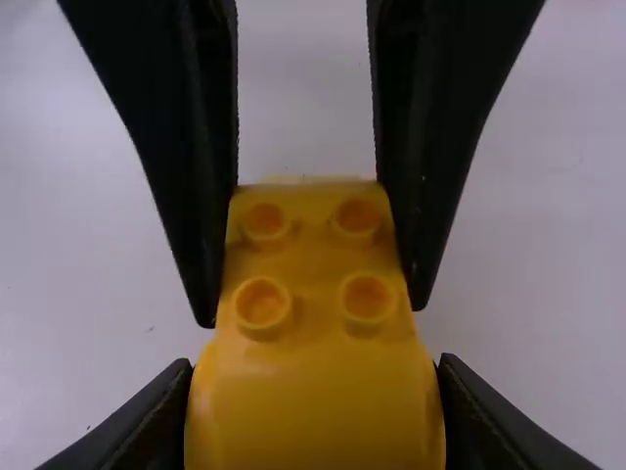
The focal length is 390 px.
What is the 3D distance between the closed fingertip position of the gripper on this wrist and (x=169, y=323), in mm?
57

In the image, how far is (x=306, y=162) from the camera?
17.0 centimetres

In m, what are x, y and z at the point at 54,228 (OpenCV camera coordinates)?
(-0.104, -0.004, 0.152)

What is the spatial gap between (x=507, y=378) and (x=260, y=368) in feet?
0.268

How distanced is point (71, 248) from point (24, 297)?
0.89 inches

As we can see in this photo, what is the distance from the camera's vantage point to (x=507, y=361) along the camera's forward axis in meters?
0.114

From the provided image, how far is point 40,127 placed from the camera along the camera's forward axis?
193 millimetres

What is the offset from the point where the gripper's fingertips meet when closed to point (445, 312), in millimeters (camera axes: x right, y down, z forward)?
(42, -11, 29)

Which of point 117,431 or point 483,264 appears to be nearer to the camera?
point 117,431

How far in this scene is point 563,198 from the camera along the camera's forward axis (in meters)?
0.153

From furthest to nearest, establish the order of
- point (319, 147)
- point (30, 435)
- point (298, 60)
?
point (298, 60), point (319, 147), point (30, 435)

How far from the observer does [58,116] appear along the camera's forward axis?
19.9 cm

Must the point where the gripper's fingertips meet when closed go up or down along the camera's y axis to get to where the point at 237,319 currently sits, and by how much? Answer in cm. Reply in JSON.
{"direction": "up", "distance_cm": 2.1}

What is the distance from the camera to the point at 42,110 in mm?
203

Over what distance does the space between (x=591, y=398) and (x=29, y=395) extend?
162 millimetres

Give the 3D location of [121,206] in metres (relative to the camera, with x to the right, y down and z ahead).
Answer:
(-0.080, -0.014, 0.158)

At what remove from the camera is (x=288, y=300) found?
0.068 meters

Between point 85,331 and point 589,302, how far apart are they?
6.52 inches

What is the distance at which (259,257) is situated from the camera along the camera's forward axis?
7.5 cm

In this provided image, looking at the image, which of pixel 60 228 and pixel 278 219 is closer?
pixel 278 219

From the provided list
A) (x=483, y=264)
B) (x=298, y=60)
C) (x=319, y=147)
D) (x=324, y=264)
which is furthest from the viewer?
(x=298, y=60)

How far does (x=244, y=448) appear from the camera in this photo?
0.211 ft

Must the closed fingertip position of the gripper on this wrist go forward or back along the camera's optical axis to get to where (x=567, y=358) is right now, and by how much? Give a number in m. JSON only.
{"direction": "forward", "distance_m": 0.019}

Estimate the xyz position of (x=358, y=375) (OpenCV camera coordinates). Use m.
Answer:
(0.008, 0.023, 0.065)

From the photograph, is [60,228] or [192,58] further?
[60,228]

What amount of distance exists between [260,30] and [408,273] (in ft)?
0.766

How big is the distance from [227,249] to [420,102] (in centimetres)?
4.4
